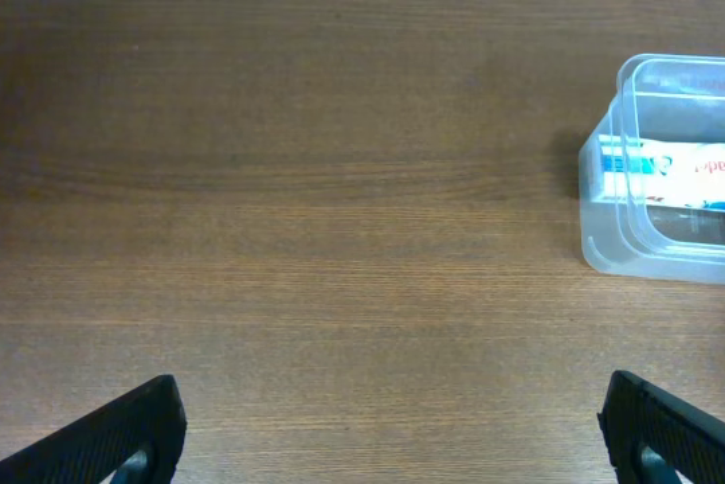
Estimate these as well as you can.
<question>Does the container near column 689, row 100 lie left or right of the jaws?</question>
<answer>Right.</answer>
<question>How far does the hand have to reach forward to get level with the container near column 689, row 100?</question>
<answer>9.7 inches.</answer>
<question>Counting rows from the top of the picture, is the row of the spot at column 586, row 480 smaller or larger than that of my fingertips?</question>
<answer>Larger.</answer>
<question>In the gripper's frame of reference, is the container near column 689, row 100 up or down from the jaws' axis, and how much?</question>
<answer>Up: 1.1 inches.</answer>
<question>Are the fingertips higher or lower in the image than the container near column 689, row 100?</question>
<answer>Lower.</answer>
